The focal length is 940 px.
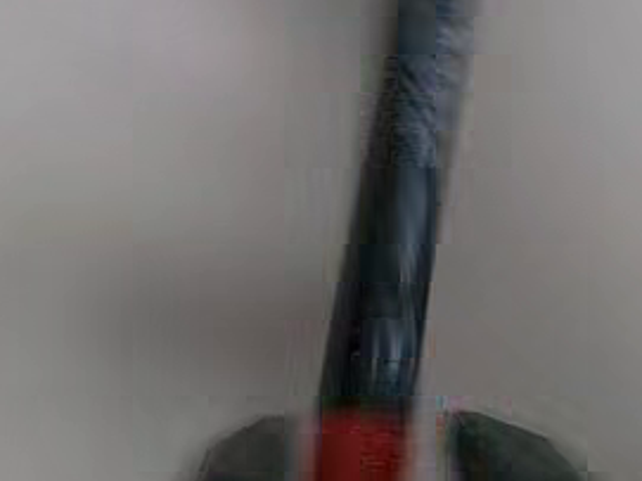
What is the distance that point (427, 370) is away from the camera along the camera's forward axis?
120mm

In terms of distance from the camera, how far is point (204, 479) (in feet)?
0.267

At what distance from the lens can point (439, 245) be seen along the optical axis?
12.4cm

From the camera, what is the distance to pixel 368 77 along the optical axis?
130 mm

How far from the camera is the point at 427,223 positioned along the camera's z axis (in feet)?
0.358

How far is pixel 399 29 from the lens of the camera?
4.56 inches

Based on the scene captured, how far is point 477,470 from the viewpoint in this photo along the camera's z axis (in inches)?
3.31

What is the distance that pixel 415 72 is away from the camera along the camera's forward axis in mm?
113

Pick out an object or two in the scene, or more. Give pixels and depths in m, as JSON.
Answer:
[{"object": "black-bodied marker", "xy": [401, 145], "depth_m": 0.111}]
